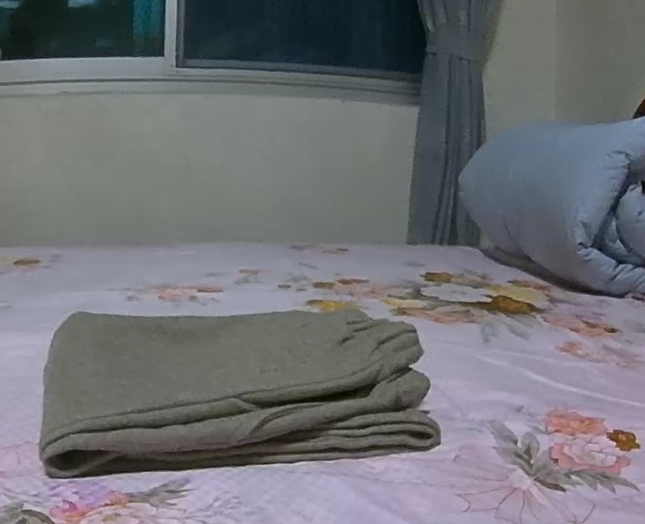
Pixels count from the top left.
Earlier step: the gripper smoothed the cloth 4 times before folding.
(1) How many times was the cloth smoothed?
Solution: 4 times
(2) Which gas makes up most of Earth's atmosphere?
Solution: Nitrogen
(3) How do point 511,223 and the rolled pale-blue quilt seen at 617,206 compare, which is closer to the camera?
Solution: The rolled pale-blue quilt seen at 617,206.
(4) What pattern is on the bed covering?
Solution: It has a pattern of flowers and leaves.
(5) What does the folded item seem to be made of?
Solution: It seems to be made of soft knitted fabric.
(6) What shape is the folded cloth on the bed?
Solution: Roughly rectangular
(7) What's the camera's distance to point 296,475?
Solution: Approximately 18.1 inches.
